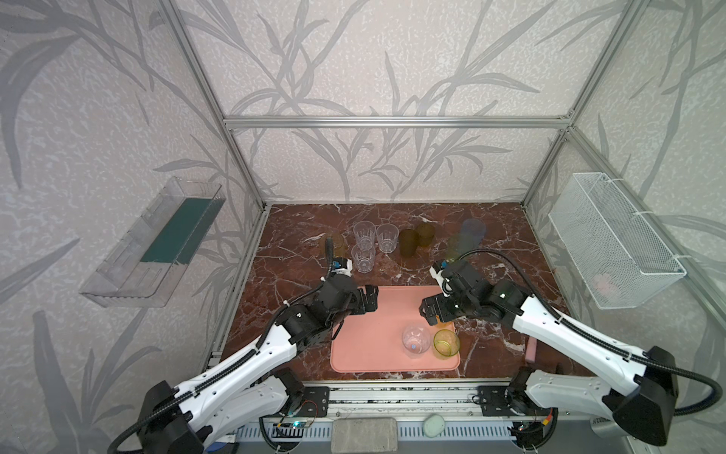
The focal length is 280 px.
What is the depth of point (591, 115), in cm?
90.0
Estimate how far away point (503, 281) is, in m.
0.555
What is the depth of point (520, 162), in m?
1.132
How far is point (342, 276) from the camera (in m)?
0.612
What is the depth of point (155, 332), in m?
0.709
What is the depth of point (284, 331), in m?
0.520
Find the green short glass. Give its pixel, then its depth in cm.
(446, 343), 84.4 cm
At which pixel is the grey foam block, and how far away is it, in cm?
(349, 435), 67.9 cm
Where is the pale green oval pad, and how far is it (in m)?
(434, 425), 0.698 m
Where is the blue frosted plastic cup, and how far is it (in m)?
(472, 231), 1.007 m
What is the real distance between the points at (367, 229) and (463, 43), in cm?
68.4
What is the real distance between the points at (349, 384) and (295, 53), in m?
0.974
